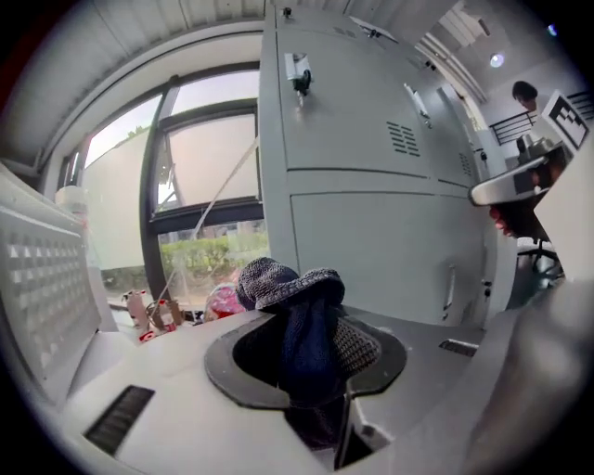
<question>Distance, pixel (317, 333) to pixel (222, 146), in centimetres? Round it. Just the number.</question>
<answer>124</answer>
<question>What is the distance between the camera and pixel (222, 146), in centimetres? Round it. Just the number.</question>
<answer>87</answer>
<question>is pixel (313, 233) more distant from the lens than pixel (277, 268)</question>
<answer>Yep</answer>
<question>Is pixel (368, 249) more remote from the camera than pixel (317, 333)?</question>
<answer>Yep</answer>
<question>how far away is pixel (334, 183) from the camera in this shot
(Unit: centimetres) Round it. Just the number.</question>
<answer>16</answer>
